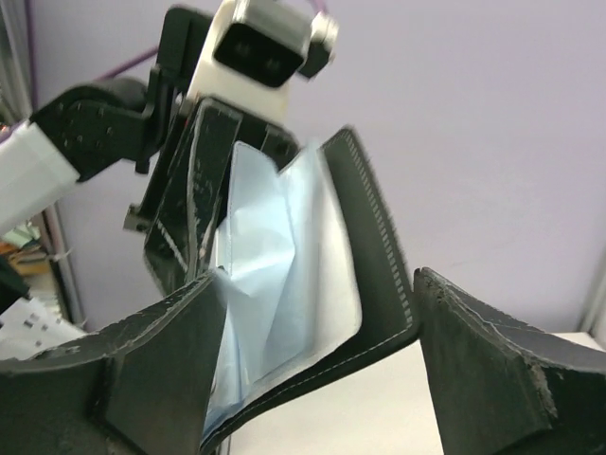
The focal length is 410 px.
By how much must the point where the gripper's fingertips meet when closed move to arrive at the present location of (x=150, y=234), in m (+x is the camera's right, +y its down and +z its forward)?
(-0.094, -0.013, 0.092)

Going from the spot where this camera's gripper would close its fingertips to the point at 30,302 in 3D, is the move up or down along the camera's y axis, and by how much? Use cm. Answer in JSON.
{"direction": "down", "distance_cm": 5.8}

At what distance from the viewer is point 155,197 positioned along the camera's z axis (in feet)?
0.812

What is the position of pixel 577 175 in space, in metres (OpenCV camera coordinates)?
(0.486, -0.091, 0.696)

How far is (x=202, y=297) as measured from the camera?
0.390ft

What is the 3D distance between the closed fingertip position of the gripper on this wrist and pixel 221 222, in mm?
77

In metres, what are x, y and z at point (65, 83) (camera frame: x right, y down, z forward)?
(-0.343, -0.208, 0.608)

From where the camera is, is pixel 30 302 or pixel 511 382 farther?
pixel 30 302

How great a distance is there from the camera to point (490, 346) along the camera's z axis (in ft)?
0.259

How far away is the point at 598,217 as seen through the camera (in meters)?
0.732

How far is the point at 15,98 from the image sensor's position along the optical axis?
58.7 centimetres

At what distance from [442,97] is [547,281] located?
44.0cm

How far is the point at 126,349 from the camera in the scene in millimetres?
78

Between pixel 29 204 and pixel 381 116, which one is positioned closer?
pixel 29 204

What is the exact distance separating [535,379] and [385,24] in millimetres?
622

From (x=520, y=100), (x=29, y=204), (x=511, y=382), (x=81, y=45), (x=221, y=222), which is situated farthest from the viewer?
(x=520, y=100)

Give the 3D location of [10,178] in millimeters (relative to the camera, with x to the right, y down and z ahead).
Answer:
(-221, -37, 320)

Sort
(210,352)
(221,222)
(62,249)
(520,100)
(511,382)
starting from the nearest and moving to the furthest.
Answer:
(511,382) < (210,352) < (221,222) < (520,100) < (62,249)

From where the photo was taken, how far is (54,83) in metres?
0.607

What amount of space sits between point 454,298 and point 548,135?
691 millimetres

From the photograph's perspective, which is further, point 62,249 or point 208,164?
point 62,249

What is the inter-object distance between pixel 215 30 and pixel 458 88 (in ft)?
1.668

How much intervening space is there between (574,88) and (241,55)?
0.637 meters

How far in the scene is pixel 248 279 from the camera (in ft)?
0.492

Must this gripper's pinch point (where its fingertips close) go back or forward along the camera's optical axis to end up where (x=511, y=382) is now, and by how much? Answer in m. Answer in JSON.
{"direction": "back", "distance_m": 0.079}

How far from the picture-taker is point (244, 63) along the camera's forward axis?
0.739ft

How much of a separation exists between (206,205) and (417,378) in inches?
23.65
